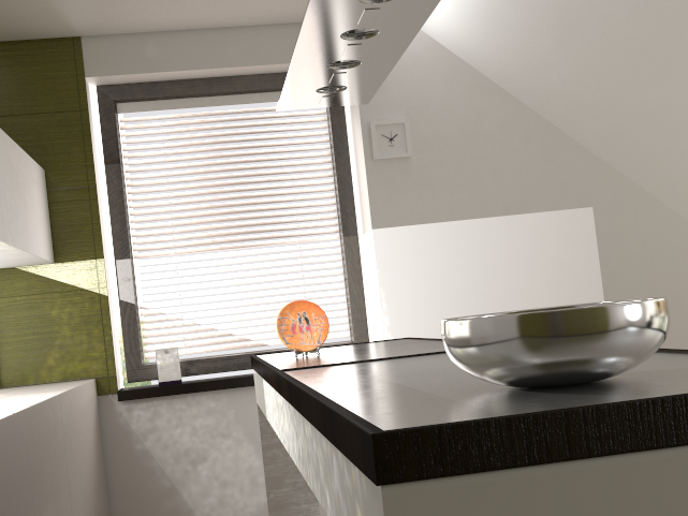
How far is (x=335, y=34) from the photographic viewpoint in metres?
2.52

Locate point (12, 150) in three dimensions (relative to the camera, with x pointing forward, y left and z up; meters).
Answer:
(3.66, 1.27, 0.41)

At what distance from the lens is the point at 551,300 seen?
459 centimetres

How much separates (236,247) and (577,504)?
3811mm

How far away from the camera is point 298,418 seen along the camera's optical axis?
1866 mm

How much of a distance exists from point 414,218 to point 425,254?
0.18 m

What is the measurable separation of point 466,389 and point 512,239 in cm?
329

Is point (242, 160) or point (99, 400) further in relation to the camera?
point (242, 160)

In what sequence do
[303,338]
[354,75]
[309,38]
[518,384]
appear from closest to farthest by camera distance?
[518,384] → [309,38] → [354,75] → [303,338]

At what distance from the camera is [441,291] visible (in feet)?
14.8

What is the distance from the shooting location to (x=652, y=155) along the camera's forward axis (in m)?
4.72

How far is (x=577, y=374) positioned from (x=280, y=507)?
2786mm

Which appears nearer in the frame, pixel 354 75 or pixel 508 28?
pixel 354 75

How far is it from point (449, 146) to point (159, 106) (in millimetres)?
1419

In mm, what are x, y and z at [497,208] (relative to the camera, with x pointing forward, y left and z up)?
(4587, -736, 235)

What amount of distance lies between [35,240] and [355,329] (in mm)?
1597

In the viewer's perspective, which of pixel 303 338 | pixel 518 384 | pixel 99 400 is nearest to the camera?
pixel 518 384

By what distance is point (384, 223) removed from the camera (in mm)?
4505

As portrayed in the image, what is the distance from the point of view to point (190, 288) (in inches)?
183

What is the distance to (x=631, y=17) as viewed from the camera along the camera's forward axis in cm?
475

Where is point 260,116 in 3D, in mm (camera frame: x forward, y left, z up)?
(4775, 416, 701)

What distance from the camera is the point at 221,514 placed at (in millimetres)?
4407
